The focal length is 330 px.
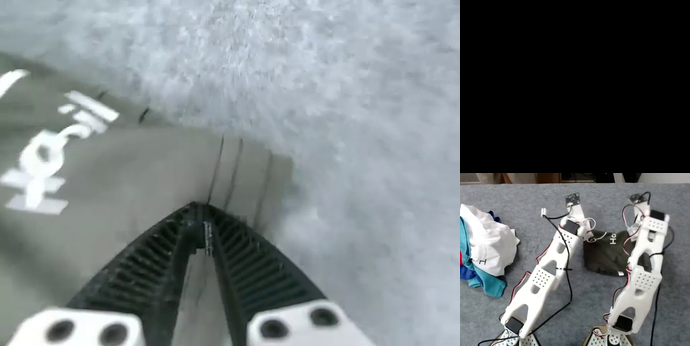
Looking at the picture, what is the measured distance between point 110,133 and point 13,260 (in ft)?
0.231

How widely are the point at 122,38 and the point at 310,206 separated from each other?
113mm

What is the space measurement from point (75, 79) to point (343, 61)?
4.45 inches

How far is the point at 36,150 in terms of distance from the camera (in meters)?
0.129

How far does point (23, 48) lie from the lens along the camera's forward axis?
0.131 m

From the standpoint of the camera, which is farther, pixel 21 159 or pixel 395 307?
pixel 395 307

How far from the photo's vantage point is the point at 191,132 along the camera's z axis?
0.459 ft

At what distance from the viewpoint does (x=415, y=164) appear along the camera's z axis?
0.159 metres

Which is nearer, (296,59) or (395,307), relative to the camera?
(296,59)

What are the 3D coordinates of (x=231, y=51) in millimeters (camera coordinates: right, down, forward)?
(2, -50, 138)

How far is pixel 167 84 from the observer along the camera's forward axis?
5.47 inches

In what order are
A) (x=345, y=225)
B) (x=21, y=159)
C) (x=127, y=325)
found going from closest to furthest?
(x=127, y=325)
(x=21, y=159)
(x=345, y=225)

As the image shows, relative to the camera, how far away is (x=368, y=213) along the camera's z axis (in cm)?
16.4

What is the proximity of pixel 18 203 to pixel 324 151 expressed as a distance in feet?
0.439

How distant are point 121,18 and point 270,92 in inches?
2.68

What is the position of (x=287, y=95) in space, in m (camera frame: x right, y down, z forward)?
(0.028, -0.032, 0.144)

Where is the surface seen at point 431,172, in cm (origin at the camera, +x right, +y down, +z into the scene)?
(10.1, 0.1, 16.1)

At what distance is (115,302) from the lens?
0.272 feet

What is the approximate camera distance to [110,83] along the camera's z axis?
0.137 m

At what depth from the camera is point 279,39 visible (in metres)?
0.138

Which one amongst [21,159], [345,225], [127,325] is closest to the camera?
[127,325]

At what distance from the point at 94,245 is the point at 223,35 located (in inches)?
4.14
